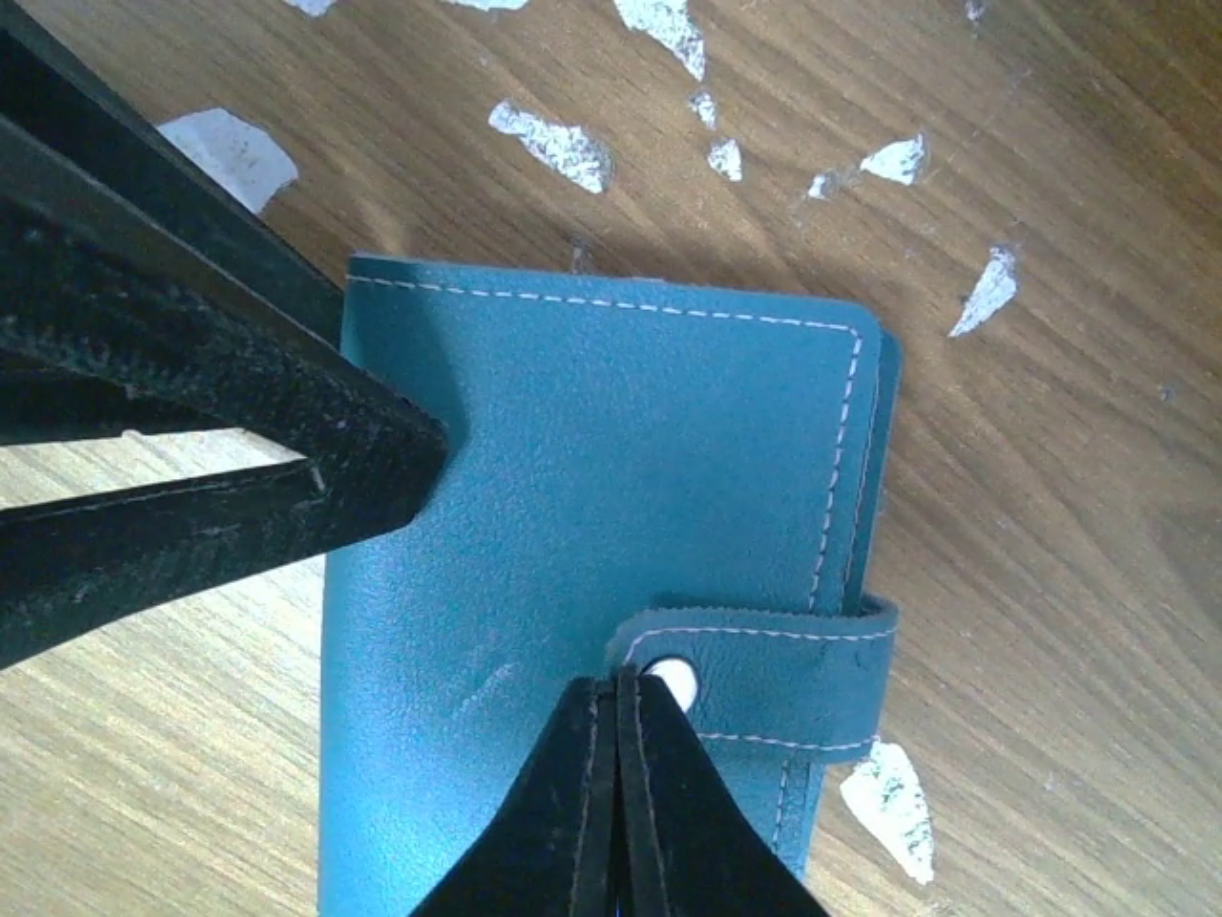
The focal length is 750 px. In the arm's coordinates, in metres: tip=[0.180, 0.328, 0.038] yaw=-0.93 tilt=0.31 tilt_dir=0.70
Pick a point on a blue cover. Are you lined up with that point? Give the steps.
Blue cover: pixel (659, 486)
Going straight down, the gripper lands at: (620, 635)
Offset right in the image ~ 0.005 m
Offset up in the image ~ 0.029 m
Image right, in the arm's axes = (cos(yaw), sin(yaw)) = (cos(-0.93), sin(-0.93)) = (0.598, -0.802)
Image up, in the arm's axes = (-sin(yaw), cos(yaw)) = (0.802, 0.598)
Move = offset right * image right + offset up * image up = 0.005 * (0.598, -0.802) + 0.029 * (0.802, 0.598) = (0.026, 0.013) m
Goal = tip + move = (0.180, 0.328) + (0.026, 0.013) = (0.206, 0.341) m
Distance to move = sqrt(0.026**2 + 0.013**2) = 0.029 m
Lined up (within 0.02 m)? 0.029 >= 0.02, so no
